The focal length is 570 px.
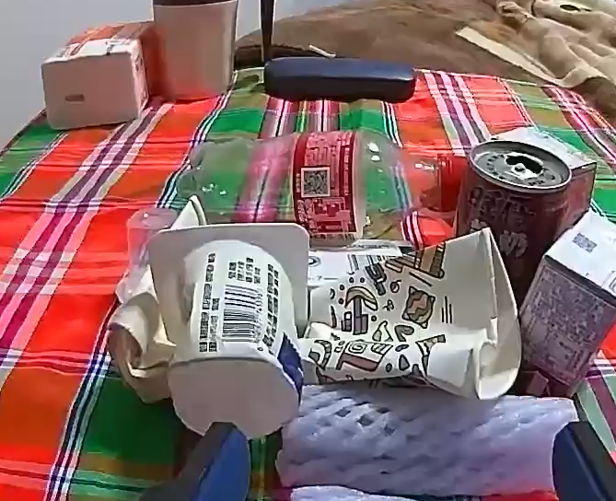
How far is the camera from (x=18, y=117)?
104.4cm

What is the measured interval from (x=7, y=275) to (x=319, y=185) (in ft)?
0.629

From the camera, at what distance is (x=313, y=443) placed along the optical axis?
19.1 centimetres

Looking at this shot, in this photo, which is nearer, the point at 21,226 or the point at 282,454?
the point at 282,454

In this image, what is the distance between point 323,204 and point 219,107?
0.862 feet

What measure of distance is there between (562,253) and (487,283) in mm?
33

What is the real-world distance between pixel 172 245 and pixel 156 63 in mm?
370

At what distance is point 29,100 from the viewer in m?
1.059

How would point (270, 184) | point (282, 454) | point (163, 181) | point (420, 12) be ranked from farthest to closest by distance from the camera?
point (420, 12), point (163, 181), point (270, 184), point (282, 454)

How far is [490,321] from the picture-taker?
21.7 cm

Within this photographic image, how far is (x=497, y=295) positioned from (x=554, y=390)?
0.050 m

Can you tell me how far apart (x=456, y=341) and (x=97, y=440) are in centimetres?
15.4

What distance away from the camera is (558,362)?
0.688 ft

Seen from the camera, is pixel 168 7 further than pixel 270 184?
Yes

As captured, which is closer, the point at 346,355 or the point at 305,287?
the point at 346,355

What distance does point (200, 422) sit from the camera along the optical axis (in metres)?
0.190

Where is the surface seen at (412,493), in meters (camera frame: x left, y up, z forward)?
(-0.035, -0.086, 0.187)

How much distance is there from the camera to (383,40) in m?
0.694

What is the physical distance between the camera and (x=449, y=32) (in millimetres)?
796

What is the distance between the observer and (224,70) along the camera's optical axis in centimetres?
53.4

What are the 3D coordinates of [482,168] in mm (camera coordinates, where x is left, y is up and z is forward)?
(-74, 36, 235)

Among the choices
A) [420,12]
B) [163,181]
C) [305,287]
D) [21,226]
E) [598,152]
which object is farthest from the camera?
[420,12]

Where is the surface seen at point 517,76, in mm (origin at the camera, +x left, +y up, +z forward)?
(-276, 240, 709)
